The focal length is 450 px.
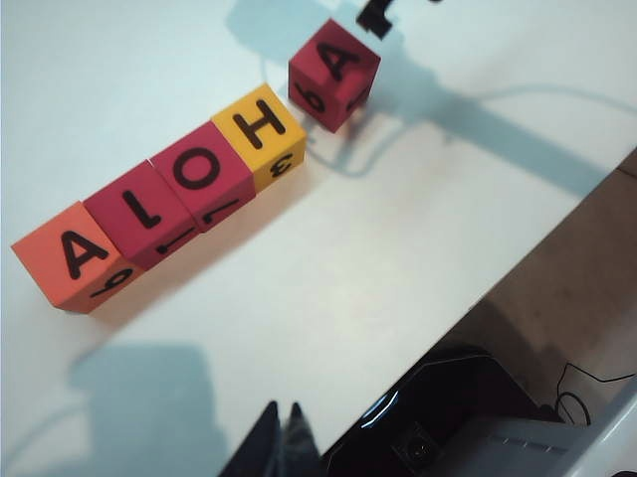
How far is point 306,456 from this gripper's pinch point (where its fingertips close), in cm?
1.7

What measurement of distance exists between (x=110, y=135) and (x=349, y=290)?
22.7 cm

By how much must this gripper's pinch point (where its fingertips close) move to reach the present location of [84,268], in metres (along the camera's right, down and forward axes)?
(-0.143, -0.020, 0.190)

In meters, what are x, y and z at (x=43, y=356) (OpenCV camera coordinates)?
(-0.203, 0.084, 0.325)

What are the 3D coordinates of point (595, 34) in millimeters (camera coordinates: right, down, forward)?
(254, -195, 429)

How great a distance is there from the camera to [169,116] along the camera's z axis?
370 millimetres

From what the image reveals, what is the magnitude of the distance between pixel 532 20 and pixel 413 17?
115mm

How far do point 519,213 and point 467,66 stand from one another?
141 millimetres

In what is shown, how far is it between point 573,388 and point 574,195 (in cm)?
90.8

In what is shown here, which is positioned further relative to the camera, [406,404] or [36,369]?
[406,404]

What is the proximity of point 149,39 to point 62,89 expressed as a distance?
8.2 centimetres

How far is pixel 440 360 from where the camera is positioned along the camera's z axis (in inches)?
38.58

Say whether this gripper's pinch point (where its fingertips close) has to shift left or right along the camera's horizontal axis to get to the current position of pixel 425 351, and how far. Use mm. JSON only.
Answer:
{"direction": "right", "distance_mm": 86}

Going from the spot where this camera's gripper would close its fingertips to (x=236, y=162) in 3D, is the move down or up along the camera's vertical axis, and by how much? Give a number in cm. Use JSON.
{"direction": "up", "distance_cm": 8.9}

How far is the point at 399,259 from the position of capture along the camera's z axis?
0.365m

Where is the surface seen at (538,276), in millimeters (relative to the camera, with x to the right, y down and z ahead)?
(540, 94, 1158)

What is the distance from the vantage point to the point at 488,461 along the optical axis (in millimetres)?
684

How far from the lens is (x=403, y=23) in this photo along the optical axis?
410 millimetres

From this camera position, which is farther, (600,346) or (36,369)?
(600,346)

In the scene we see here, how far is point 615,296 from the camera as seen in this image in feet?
3.837

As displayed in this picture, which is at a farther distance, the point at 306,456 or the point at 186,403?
the point at 186,403

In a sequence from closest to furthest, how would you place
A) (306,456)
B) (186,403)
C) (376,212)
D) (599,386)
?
1. (306,456)
2. (186,403)
3. (376,212)
4. (599,386)

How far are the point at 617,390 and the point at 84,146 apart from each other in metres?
1.261

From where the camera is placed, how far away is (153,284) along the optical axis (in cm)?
34.2

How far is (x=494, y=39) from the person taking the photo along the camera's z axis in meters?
0.416

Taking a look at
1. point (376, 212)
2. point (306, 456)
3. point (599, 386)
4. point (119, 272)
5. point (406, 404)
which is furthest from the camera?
point (599, 386)

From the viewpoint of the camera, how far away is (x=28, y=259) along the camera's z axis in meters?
0.283
